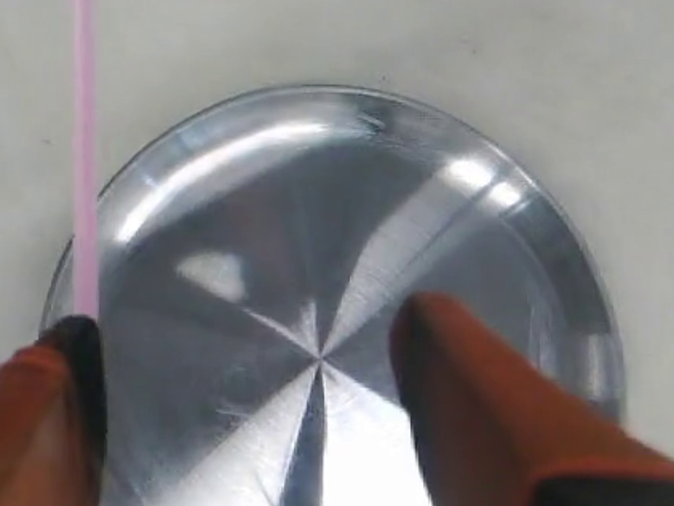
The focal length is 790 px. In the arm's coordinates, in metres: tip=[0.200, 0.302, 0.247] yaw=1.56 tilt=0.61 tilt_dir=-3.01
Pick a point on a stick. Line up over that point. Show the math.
Stick: pixel (83, 42)
Going straight down, the gripper lands at: (289, 357)
Error right in the image ≈ -0.112 m
Error up in the image ≈ 0.163 m
Image right, in the arm's axes = (cos(yaw), sin(yaw)) = (cos(1.56), sin(1.56)) = (0.011, 1.000)
Image up, in the arm's axes = (-sin(yaw), cos(yaw)) = (-1.000, 0.011)
Move = error right * image right + error up * image up = -0.112 * (0.011, 1.000) + 0.163 * (-1.000, 0.011) = (-0.164, -0.110) m
Target = tip + move = (0.200, 0.302) + (-0.164, -0.110) = (0.036, 0.192) m
Length of the move = sqrt((-0.164)^2 + (-0.110)^2) = 0.197 m
Lined up to begin with (within 0.02 m)? 0.197 >= 0.02, so no
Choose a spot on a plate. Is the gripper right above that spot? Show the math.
Plate: pixel (505, 219)
Going straight down, the gripper lands at: (289, 357)
Error right in the image ≈ 0.102 m
Error up in the image ≈ 0.065 m
Image right, in the arm's axes = (cos(yaw), sin(yaw)) = (cos(1.56), sin(1.56)) = (0.011, 1.000)
Image up, in the arm's axes = (-sin(yaw), cos(yaw)) = (-1.000, 0.011)
Move = error right * image right + error up * image up = 0.102 * (0.011, 1.000) + 0.065 * (-1.000, 0.011) = (-0.064, 0.103) m
Target = tip + move = (0.200, 0.302) + (-0.064, 0.103) = (0.136, 0.405) m
Length of the move = sqrt((-0.064)^2 + 0.103^2) = 0.121 m
Lined up (within 0.02 m)? 0.121 >= 0.02, so no
